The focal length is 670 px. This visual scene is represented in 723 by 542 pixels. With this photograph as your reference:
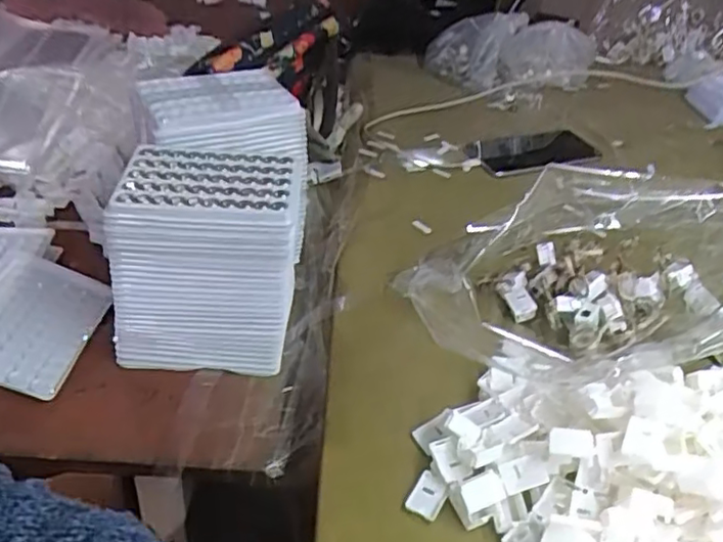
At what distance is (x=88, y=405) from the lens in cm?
51.0

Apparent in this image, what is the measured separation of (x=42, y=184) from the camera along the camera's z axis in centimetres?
70.6

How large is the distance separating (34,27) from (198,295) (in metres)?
0.720

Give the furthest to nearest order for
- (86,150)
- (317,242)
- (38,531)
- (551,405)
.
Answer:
1. (86,150)
2. (317,242)
3. (551,405)
4. (38,531)

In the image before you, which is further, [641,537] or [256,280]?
[256,280]

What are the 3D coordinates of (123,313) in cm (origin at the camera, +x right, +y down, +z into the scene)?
(-18.0, 3.2, 51.0)

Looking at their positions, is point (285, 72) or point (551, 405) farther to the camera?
point (285, 72)

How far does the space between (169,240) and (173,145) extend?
3.57 inches

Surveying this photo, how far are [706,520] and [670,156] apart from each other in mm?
627

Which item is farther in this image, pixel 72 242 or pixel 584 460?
pixel 72 242

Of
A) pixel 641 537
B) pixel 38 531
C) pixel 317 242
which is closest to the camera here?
pixel 38 531

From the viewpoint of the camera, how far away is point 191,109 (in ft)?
1.842

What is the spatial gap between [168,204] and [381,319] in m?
0.176

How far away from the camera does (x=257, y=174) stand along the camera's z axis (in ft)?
1.613

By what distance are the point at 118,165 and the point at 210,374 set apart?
0.982ft

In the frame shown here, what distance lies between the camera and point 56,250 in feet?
2.072

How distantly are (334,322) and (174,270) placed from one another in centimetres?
12.8

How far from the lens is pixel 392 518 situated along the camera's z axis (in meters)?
0.395

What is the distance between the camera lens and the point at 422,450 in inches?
17.11

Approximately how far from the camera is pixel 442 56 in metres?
1.000

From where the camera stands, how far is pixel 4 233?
0.630 metres

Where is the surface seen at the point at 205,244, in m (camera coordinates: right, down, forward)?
(-0.108, -0.018, 0.467)

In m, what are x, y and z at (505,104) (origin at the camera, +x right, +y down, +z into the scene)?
(0.199, -0.230, 0.913)
